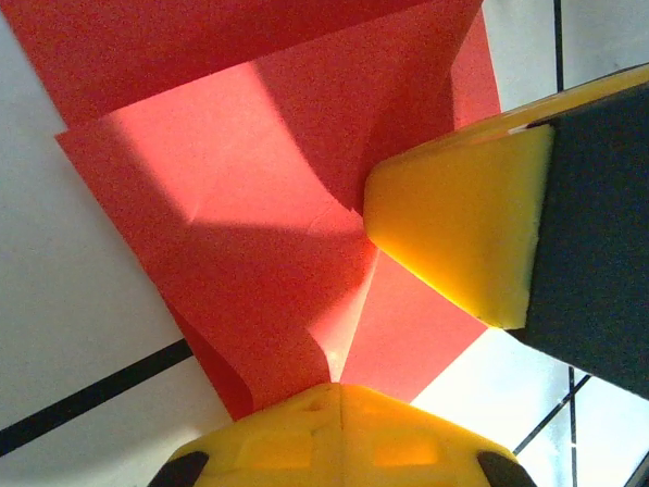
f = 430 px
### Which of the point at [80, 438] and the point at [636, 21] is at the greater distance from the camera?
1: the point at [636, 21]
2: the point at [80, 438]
1

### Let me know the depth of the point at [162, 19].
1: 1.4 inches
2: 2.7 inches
2

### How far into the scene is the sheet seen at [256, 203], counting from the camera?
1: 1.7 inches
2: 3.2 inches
2

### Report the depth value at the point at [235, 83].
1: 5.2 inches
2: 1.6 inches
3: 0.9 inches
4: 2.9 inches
4

